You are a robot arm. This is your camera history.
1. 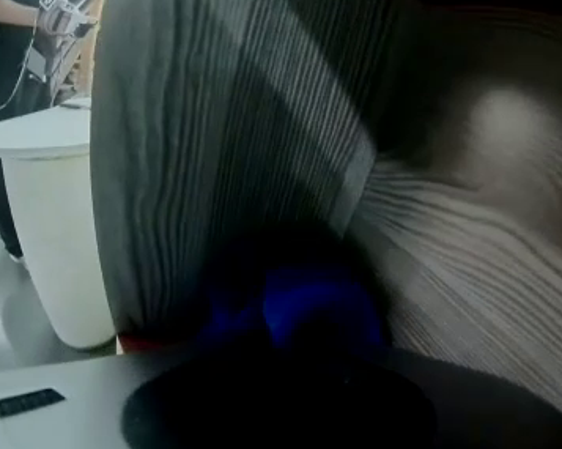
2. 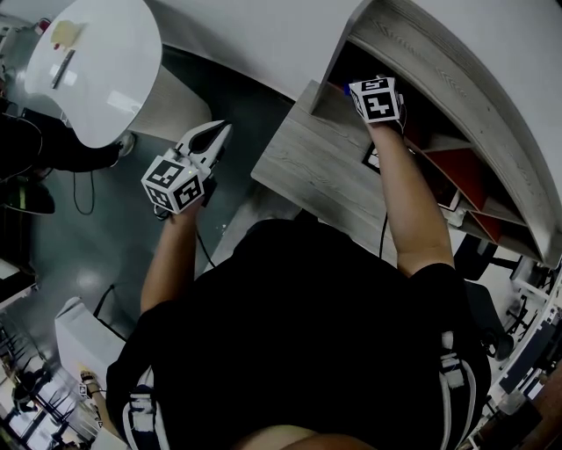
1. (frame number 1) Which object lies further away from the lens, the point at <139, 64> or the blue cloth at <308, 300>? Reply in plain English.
Between the point at <139, 64> and the blue cloth at <308, 300>, the greater distance from the camera belongs to the blue cloth at <308, 300>.
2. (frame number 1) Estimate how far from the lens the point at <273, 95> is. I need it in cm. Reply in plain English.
Looking through the camera, the point at <273, 95> is about 8.5 cm away.
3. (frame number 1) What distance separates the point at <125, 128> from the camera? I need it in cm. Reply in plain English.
The photo places the point at <125, 128> at a depth of 7.1 cm.
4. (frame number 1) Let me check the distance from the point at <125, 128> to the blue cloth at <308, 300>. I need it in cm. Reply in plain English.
In the real scene, the point at <125, 128> and the blue cloth at <308, 300> are separated by 10.6 cm, point to point.
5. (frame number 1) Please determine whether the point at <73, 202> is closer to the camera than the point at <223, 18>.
no
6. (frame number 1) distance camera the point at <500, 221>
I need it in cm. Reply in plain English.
In camera coordinates, the point at <500, 221> has a depth of 6.9 cm.
